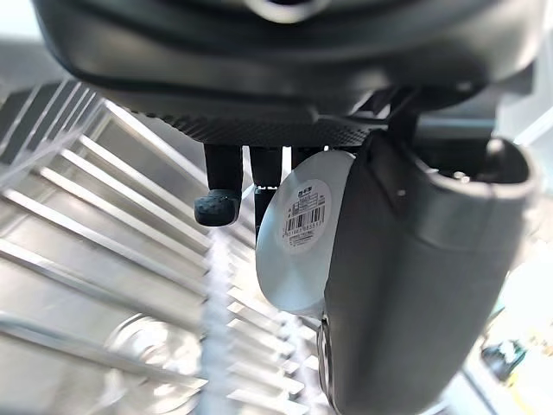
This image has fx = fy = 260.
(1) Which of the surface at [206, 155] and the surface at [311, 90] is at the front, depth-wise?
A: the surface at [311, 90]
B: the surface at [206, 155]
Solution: A
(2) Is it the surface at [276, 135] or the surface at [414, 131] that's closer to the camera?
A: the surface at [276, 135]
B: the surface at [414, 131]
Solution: B
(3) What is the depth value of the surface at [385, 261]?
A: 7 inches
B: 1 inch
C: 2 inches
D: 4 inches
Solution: C
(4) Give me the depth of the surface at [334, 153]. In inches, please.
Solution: 4 inches
